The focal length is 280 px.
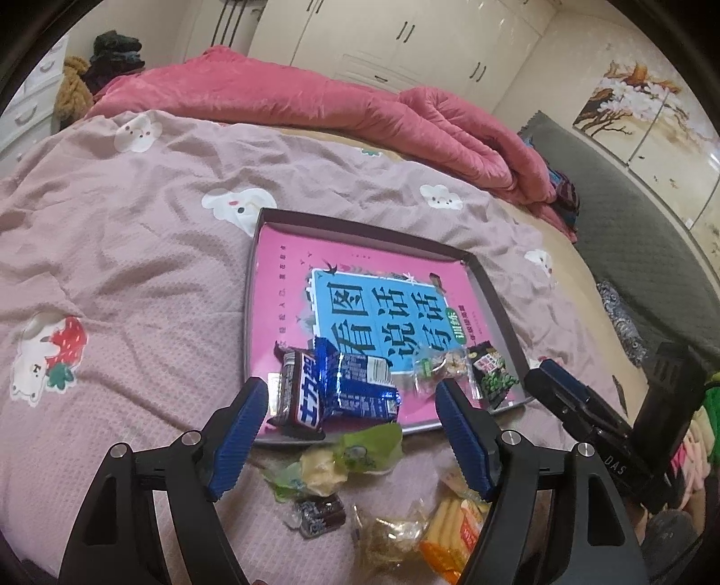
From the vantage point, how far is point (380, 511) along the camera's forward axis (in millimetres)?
169

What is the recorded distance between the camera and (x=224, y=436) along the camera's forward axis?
0.246 feet

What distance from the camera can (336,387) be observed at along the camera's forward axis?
188mm

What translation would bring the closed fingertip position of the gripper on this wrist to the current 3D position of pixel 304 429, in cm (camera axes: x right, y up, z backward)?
(-3.3, -4.7, -4.1)

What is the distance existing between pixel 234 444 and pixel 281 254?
225mm

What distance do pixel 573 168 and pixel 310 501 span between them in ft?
6.656

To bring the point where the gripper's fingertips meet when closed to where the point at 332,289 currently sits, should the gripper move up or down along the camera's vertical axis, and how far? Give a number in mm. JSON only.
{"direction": "up", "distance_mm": 54}

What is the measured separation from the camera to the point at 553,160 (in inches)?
51.43

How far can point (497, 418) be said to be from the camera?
0.846ft

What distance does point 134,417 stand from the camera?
0.132 m

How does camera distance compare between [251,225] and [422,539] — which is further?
[251,225]

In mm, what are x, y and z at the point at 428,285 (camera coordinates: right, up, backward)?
(94, 29, -343)

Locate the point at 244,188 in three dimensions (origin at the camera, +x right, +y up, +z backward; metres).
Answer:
(-0.139, 0.151, -0.309)

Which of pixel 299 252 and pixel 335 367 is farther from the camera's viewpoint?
pixel 299 252

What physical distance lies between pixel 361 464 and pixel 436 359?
0.382 ft

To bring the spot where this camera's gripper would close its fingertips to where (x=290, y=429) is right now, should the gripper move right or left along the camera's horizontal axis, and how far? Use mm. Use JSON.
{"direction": "left", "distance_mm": 42}

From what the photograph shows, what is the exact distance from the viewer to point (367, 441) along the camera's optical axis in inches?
5.60

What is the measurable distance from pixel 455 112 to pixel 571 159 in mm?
1149

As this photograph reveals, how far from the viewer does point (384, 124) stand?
23.97 inches

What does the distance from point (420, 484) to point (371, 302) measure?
184mm

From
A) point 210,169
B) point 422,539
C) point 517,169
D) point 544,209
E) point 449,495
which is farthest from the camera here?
point 544,209

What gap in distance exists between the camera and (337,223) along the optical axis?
12.18 inches

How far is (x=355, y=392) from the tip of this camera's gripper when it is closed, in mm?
67

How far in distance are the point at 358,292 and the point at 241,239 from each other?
0.133 metres

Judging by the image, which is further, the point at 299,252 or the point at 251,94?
the point at 251,94

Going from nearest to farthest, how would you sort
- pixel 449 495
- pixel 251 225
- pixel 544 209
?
pixel 449 495 < pixel 251 225 < pixel 544 209

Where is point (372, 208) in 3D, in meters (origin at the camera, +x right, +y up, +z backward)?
(0.027, 0.145, -0.385)
